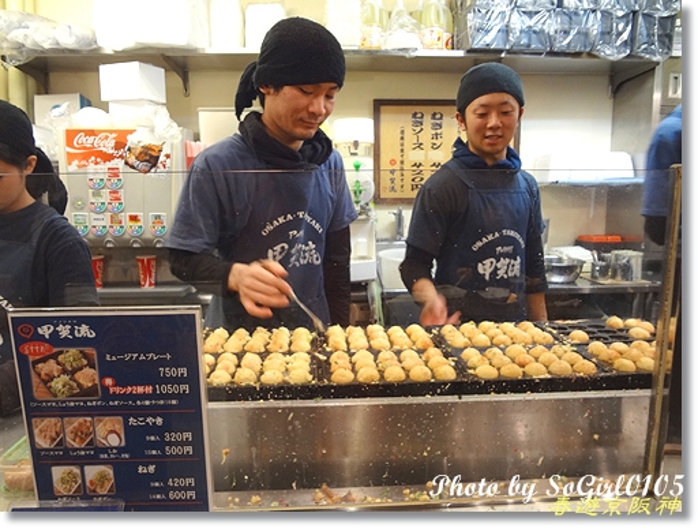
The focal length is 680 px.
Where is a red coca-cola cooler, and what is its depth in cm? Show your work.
Location: (120, 184)
Edge pixels: (66, 130), (167, 229)
Size in the image = √((167 − 66)² + (229 − 130)²) = 141 px
Actual size ≈ 48.0 cm
Distance = focal length × actual size / size in the image = 680 × 48.0 / 141 = 231.5 cm
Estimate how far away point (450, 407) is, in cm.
256.3
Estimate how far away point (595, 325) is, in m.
3.022
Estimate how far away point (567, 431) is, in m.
2.568
